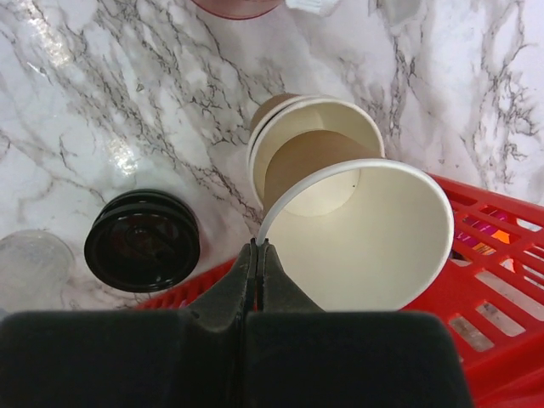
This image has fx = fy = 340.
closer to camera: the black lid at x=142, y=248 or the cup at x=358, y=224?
cup
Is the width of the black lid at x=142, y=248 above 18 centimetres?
no
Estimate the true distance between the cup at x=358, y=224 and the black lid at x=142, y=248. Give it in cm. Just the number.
19.4
